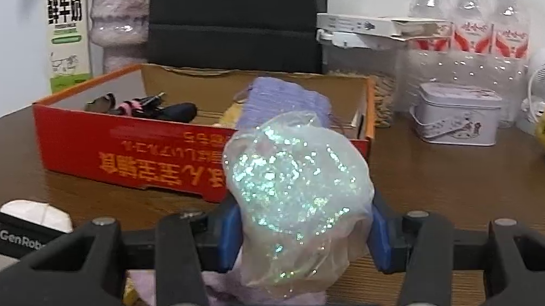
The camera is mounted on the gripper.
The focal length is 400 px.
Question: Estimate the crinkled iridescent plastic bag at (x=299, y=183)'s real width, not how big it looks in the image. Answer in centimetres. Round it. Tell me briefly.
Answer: roughly 4 centimetres

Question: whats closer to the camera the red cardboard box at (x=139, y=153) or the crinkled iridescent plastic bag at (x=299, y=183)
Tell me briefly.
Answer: The crinkled iridescent plastic bag, by the look of it.

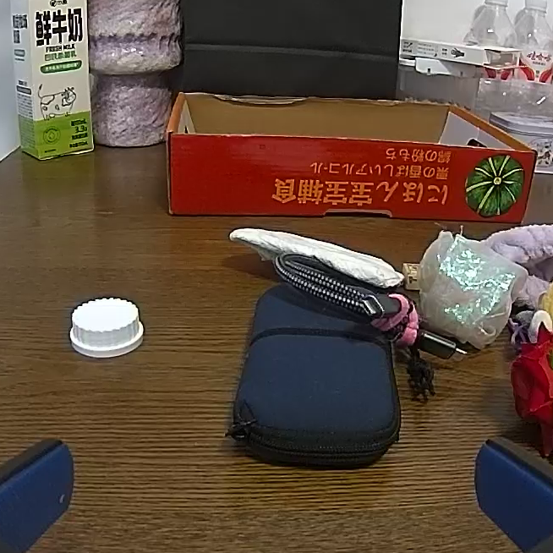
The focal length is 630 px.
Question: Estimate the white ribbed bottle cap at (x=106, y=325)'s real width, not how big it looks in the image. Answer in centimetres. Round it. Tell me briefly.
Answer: roughly 4 centimetres

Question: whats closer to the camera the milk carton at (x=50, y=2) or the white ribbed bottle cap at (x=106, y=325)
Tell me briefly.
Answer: The white ribbed bottle cap, by the look of it.

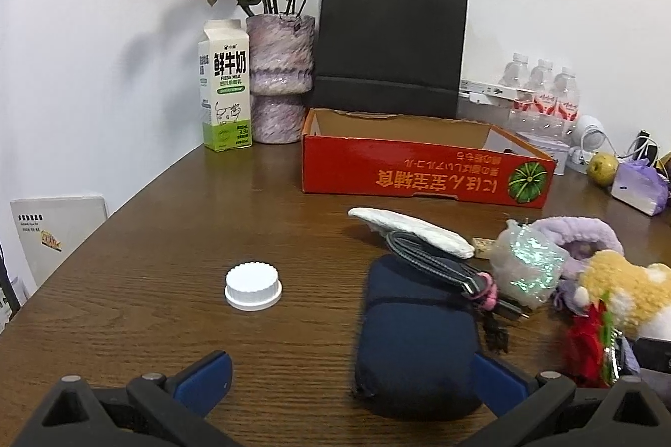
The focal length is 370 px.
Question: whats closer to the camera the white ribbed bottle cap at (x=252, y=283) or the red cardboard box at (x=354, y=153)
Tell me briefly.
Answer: The white ribbed bottle cap, by the look of it.

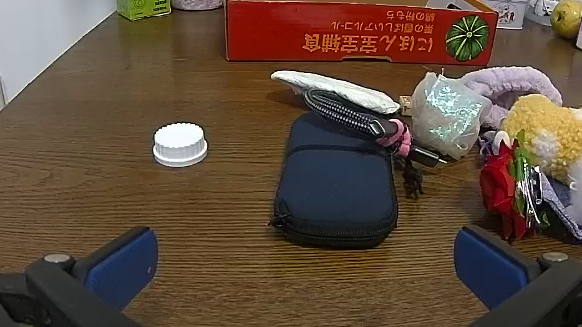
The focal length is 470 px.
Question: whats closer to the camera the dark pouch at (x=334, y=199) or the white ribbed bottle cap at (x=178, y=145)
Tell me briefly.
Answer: The dark pouch, by the look of it.

